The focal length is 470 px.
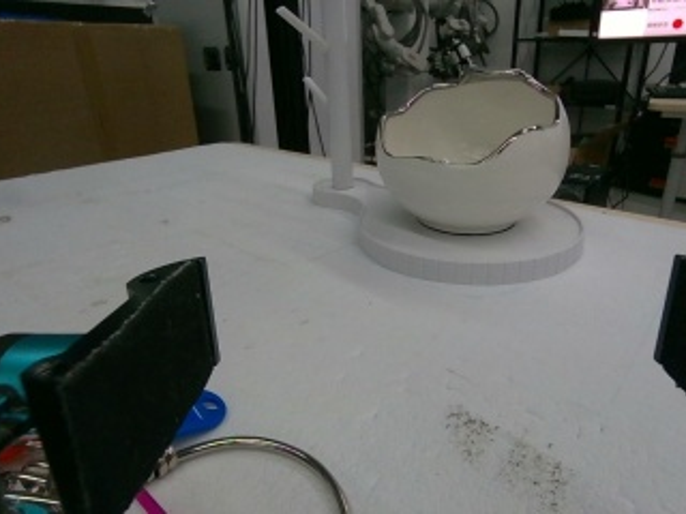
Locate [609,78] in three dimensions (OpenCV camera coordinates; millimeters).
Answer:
(1507, -1013, 2491)

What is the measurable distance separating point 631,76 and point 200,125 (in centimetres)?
229.2

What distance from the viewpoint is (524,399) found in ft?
0.61

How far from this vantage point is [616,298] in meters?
0.25

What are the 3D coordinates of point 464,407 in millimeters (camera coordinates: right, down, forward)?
(49, 61, 184)

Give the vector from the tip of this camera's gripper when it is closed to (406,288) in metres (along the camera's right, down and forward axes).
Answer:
(0.020, 0.013, 0.171)

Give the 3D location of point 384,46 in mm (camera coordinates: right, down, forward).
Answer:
(257, -1277, 2796)

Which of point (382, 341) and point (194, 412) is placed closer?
point (194, 412)

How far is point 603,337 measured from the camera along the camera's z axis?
0.22 m

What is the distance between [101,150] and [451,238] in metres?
1.79

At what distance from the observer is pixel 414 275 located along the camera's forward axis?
294mm

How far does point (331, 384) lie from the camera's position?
0.674 ft

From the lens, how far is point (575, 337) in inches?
8.77

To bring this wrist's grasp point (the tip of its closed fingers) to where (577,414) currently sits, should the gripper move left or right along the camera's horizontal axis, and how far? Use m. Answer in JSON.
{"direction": "right", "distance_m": 0.073}

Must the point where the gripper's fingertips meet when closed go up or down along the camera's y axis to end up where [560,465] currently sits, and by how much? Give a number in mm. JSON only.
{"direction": "down", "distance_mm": 66}

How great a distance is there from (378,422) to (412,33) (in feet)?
9.93

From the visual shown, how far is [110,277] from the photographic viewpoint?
322 mm

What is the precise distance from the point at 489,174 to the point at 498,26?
9.963 ft

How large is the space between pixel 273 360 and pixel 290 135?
200.0cm

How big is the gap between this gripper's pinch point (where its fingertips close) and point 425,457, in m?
0.08

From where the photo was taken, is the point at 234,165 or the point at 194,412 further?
the point at 234,165

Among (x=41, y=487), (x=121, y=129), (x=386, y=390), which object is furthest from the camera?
(x=121, y=129)

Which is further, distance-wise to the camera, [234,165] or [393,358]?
[234,165]

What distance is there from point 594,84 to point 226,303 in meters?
2.80

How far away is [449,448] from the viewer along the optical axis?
0.545 ft

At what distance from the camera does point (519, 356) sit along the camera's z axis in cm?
21.2

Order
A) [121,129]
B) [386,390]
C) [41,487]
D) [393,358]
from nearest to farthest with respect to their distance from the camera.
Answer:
[41,487], [386,390], [393,358], [121,129]
